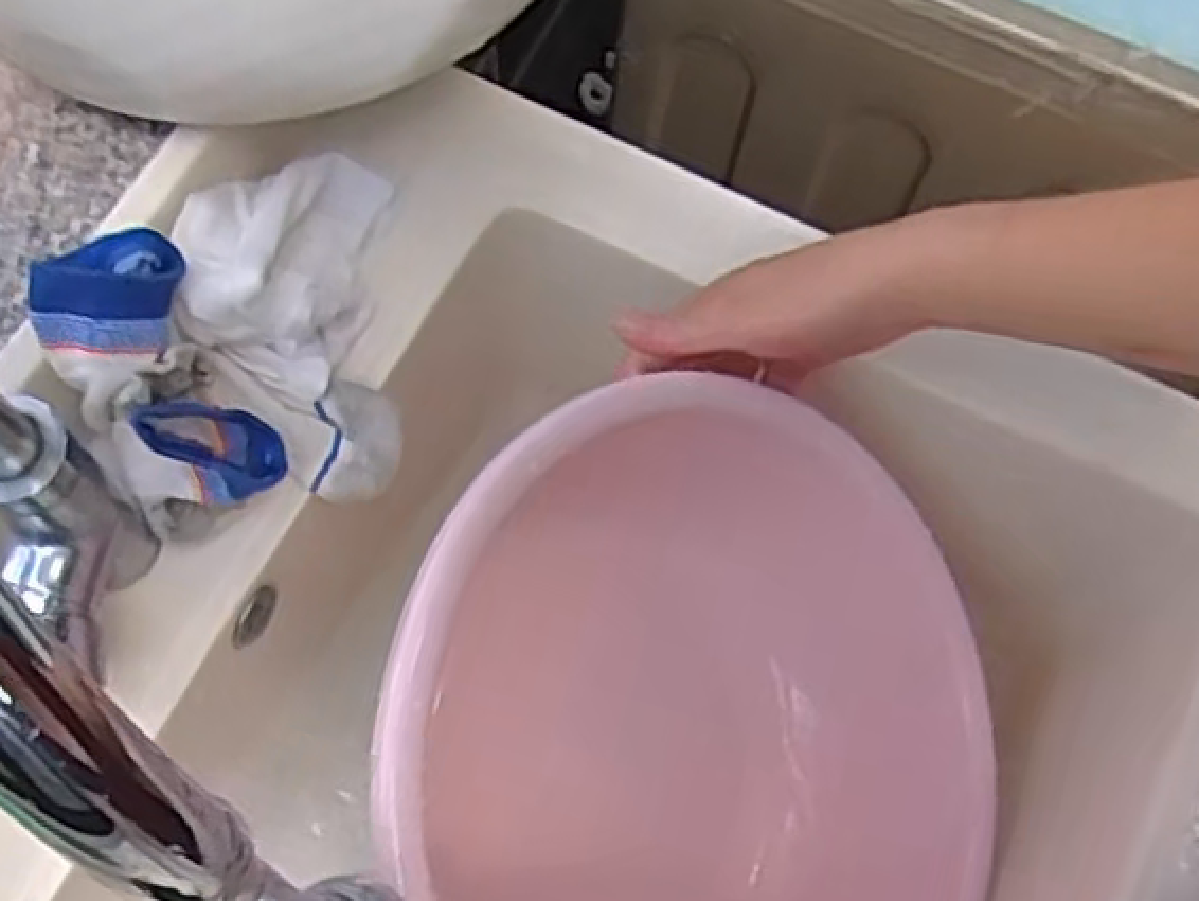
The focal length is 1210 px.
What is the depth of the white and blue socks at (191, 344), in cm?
52.3
